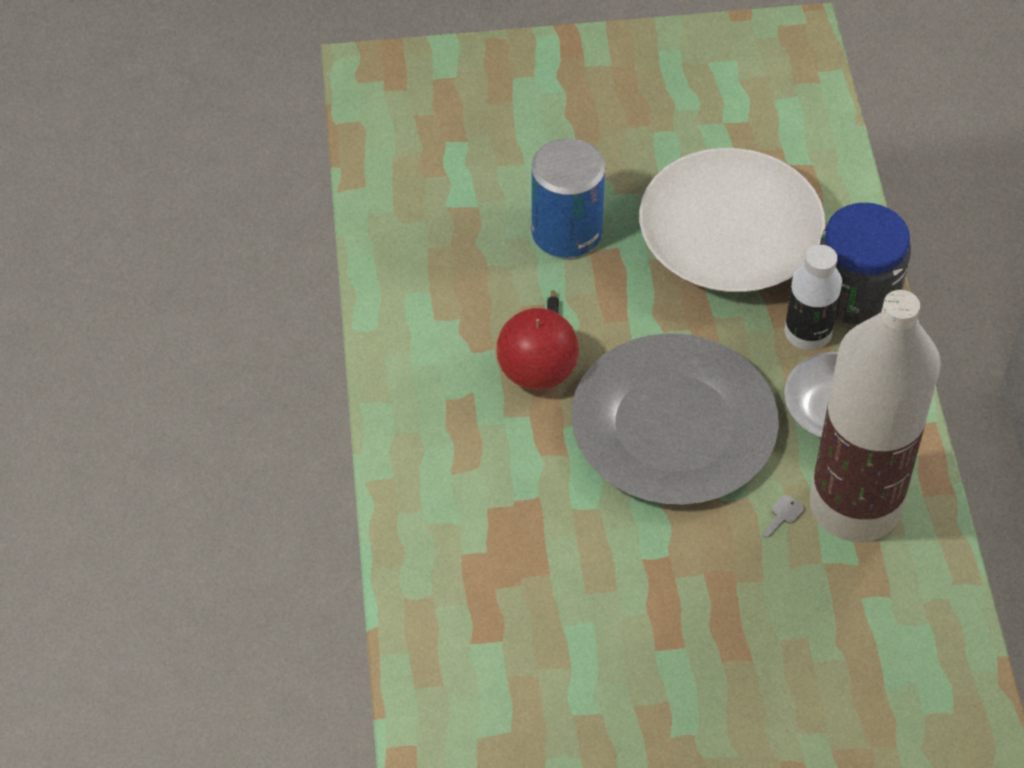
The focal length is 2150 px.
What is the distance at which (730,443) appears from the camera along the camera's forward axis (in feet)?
6.842

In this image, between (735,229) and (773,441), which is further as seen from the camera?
(735,229)

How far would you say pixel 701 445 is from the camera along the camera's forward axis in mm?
2085

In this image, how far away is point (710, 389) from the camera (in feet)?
6.967

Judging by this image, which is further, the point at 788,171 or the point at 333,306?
the point at 333,306

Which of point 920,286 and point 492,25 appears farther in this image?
point 492,25

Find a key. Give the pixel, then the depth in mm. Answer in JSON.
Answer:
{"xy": [784, 513], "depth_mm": 2041}

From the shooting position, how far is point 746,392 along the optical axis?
6.931ft

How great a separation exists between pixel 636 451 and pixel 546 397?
0.109 m

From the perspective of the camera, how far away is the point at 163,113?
135.82 inches

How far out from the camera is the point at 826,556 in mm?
2017

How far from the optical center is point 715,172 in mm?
2265

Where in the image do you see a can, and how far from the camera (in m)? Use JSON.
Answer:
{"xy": [567, 197], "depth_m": 2.140}

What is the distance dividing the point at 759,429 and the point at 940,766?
37.6 centimetres

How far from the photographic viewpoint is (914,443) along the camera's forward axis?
1912 millimetres

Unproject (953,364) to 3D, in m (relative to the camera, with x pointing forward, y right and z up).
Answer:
(3.155, 0.647, 0.029)

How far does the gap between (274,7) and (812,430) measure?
178.5cm

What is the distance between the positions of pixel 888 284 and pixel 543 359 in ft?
1.152

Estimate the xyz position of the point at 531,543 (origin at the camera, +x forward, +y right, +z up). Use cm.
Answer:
(202.8, 1.8, -15.0)
